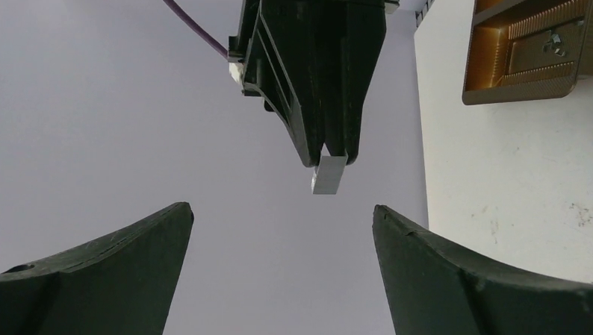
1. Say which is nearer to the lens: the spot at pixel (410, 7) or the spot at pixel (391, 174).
the spot at pixel (391, 174)
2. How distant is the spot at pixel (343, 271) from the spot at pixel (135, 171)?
47.0 cm
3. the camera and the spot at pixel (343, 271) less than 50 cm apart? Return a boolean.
false
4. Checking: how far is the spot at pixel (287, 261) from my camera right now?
63.9 cm
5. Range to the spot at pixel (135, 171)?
65.8 cm
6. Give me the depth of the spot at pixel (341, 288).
63.5 cm
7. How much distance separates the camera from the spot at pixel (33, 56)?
71.0 cm
